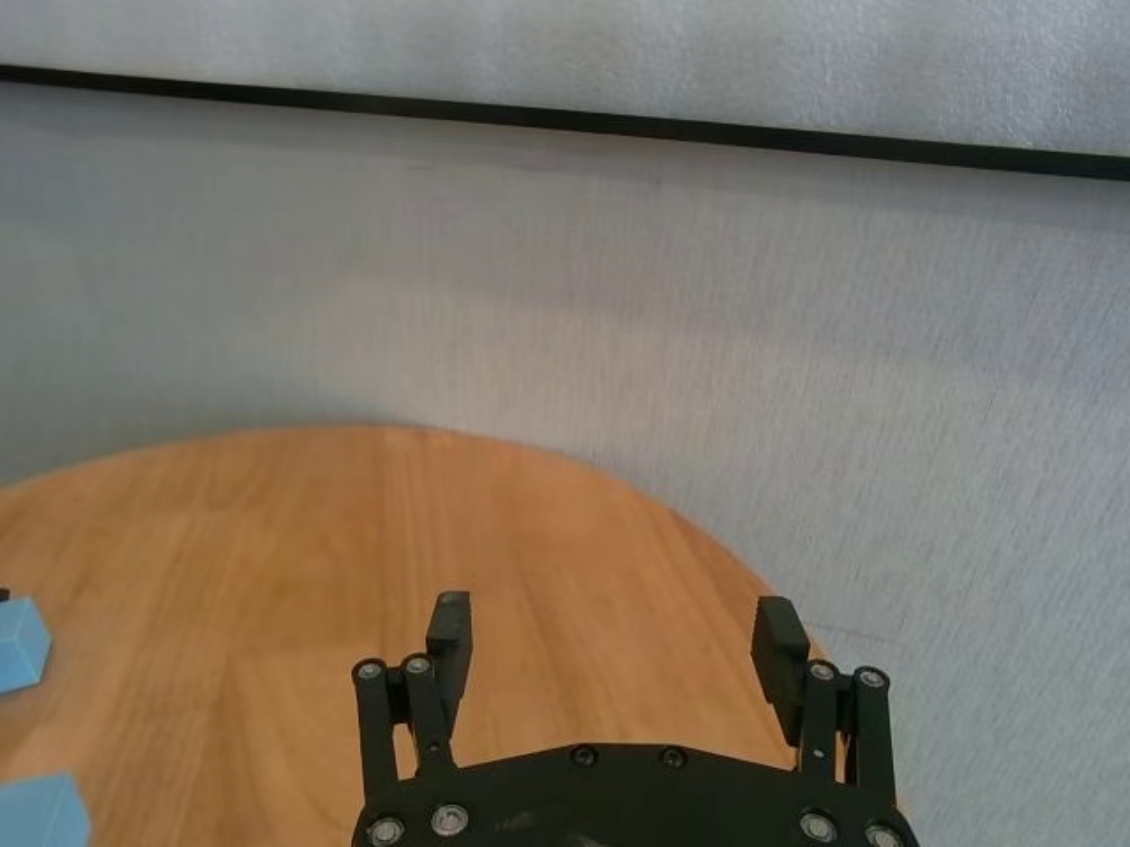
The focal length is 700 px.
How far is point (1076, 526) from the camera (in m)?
0.464
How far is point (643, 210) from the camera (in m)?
0.452
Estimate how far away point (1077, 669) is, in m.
0.510
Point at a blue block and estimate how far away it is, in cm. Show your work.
Pixel: (25, 639)
Edges: (25, 597), (25, 685)
Span in the image = 685 - 597 = 88 px
Actual span ≈ 4.1 cm
Depth = focal length · actual span / span in the image = 700 · 4.1 / 88 = 32.6 cm
